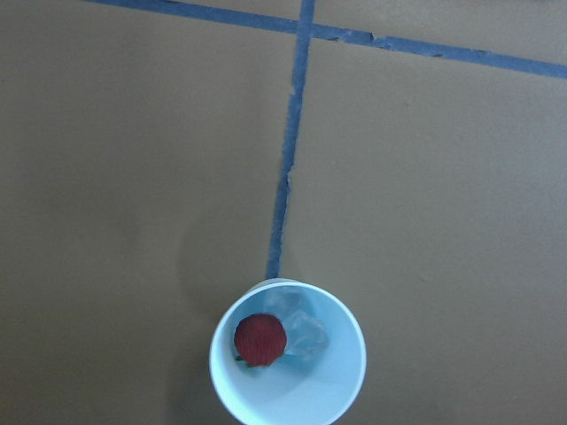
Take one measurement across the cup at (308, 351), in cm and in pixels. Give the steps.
Physical size ≈ 8.0 cm
Edge pixels: (210, 351), (365, 351)
Size in the image = 365 - 210 = 155 px
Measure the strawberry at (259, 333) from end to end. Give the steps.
Physical size ≈ 3.2 cm
Edge pixels: (258, 313), (262, 365)
Size in the image = √((262 - 258)² + (365 - 313)²) = 52 px
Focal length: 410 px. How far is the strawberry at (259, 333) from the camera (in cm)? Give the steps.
Distance = focal length · physical size / size in the image = 410 · 3.2 / 52 = 25.2 cm
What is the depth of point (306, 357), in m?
0.271
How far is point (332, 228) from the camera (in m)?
0.290
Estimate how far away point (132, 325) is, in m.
0.281
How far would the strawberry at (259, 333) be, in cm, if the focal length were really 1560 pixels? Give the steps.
Distance = focal length · physical size / size in the image = 1560 · 3.2 / 52 = 96.0 cm
